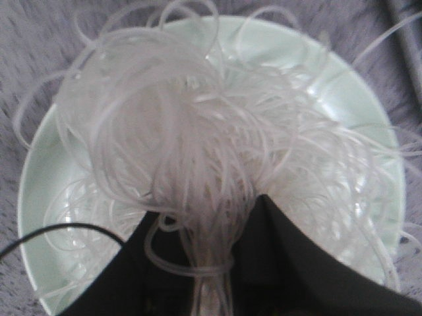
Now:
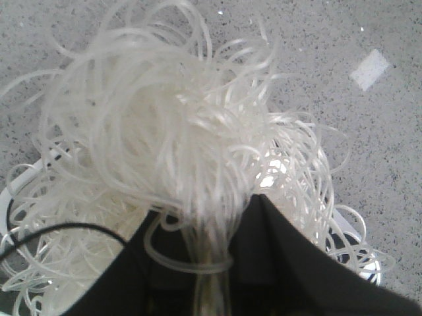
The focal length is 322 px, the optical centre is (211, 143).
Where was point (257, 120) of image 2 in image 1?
moved
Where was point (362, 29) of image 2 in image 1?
out of view
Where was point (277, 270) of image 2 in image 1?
on the gripper
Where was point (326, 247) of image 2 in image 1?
out of view
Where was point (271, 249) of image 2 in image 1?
on the gripper
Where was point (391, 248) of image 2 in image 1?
out of view
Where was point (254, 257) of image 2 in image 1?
on the gripper
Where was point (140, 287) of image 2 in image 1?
on the gripper
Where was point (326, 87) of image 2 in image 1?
out of view
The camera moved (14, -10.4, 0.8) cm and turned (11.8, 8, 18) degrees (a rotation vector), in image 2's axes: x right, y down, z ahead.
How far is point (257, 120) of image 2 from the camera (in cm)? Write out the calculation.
Same point in image 1: it moved, so can't triangulate
Depth by eye ≈ 14.2 cm
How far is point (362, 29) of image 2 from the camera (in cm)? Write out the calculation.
Same point in image 1: out of view, so can't triangulate
Depth by eye ≈ 27.9 cm
